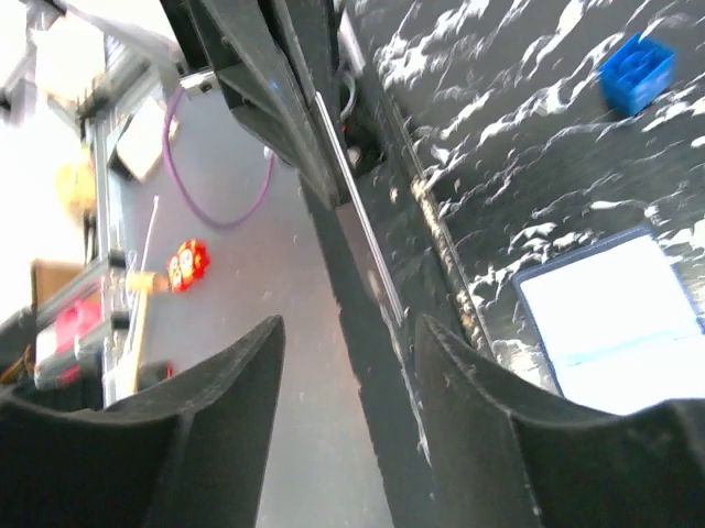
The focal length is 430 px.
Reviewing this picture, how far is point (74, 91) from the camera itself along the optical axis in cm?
87.8

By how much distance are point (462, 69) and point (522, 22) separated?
2.58 inches

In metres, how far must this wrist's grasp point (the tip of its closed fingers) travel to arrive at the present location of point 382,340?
0.279

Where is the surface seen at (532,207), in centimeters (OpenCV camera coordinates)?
(15.2, -5.2, 36.4)

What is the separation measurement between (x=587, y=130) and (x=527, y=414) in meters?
0.355

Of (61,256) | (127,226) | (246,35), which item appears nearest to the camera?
(246,35)

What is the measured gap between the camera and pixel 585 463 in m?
0.046

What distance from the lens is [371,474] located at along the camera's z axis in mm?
403

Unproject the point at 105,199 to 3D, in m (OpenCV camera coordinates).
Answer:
(-0.463, -0.129, 0.801)

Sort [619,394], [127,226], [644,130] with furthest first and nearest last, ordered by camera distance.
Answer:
[127,226], [644,130], [619,394]

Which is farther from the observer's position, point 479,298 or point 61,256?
point 61,256

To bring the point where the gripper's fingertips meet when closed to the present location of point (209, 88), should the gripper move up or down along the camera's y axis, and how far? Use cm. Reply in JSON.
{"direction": "up", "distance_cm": 10.6}

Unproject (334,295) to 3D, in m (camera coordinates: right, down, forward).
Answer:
(-0.020, 0.029, 0.464)

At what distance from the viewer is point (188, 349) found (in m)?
0.589

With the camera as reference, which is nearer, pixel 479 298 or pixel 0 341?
pixel 479 298

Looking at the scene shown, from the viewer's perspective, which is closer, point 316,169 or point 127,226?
point 316,169

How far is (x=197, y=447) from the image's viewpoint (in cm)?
6.5

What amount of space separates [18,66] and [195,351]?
990 millimetres

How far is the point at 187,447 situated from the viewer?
61mm

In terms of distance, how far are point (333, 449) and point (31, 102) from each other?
289.7 centimetres

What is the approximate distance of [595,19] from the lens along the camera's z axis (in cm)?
36.2

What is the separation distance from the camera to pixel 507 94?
15.54 inches

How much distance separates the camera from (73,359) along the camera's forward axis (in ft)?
2.405

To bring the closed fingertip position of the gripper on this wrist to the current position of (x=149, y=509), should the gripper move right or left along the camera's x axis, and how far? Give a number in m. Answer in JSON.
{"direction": "left", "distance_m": 0.025}

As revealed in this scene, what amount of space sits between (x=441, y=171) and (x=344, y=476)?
312 millimetres

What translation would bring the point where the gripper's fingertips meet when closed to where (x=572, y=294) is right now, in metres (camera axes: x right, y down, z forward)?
(0.171, 0.000, 0.183)

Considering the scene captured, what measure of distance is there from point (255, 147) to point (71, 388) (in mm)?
675
